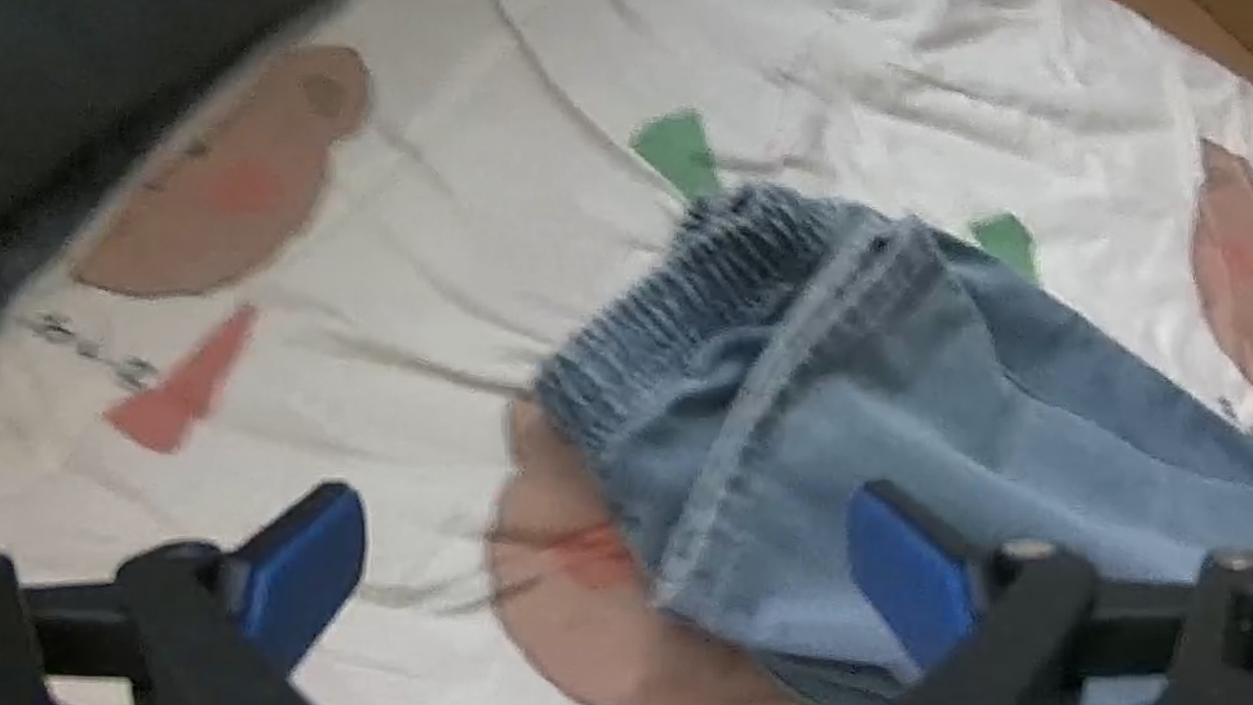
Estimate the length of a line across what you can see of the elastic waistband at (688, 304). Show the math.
Actual size: about 15.3 cm
Edge pixels: (562, 432), (800, 193)
Size in pixels = sqrt((800 - 562)^2 + (432 - 193)^2) = 337 px
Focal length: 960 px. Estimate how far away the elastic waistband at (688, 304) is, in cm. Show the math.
Depth = focal length * actual size / size in pixels = 960 * 15.3 / 337 = 43.6 cm
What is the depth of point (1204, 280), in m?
0.556
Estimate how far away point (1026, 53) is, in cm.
62.6
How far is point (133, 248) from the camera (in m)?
0.481
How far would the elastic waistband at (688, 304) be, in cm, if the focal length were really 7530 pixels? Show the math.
Depth = focal length * actual size / size in pixels = 7530 * 15.3 / 337 = 341.9 cm
